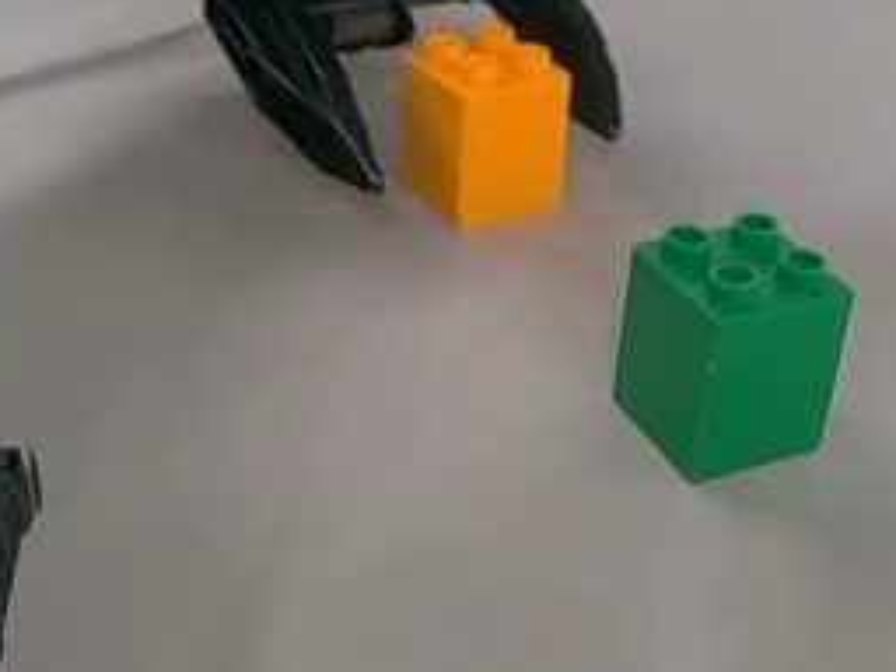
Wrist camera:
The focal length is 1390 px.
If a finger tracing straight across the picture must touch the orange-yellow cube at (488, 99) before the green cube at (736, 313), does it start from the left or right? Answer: Left.
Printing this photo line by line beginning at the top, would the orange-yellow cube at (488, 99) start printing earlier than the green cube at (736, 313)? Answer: Yes.
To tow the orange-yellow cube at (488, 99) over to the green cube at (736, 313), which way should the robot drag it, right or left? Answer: Right.
